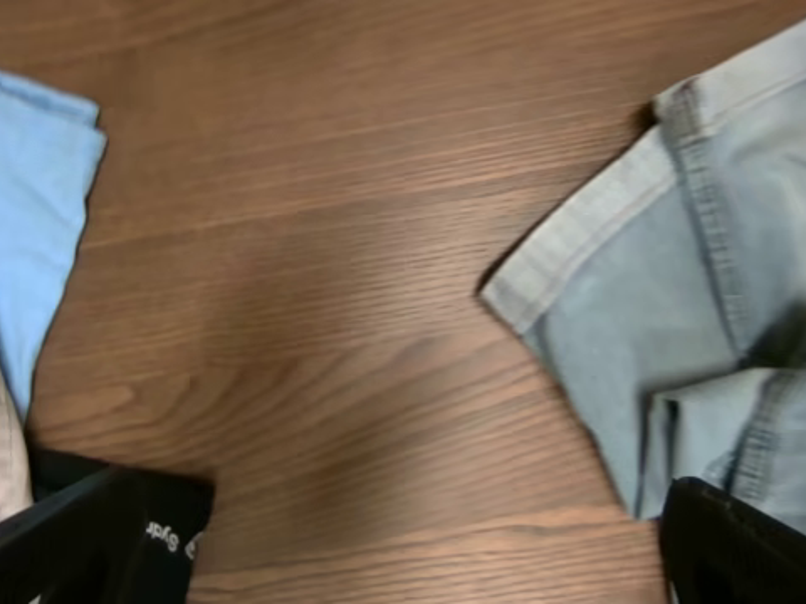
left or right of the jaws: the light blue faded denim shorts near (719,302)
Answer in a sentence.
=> The light blue faded denim shorts near (719,302) is positioned to the gripper's right.
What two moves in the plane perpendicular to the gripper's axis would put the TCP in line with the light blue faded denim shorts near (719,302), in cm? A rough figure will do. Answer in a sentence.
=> The in-plane displacement from the gripper axis to the light blue faded denim shorts near (719,302) amounts to 20 cm right and 8 cm down.
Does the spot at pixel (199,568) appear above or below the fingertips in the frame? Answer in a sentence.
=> The spot at pixel (199,568) appears below the fingertips in the frame.
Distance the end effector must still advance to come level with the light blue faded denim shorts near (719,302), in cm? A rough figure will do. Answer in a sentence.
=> The along-axis distance from the fingertips to the light blue faded denim shorts near (719,302) works out to 24 cm.
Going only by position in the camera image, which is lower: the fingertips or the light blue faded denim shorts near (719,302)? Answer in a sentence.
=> The fingertips are lower in the camera image.
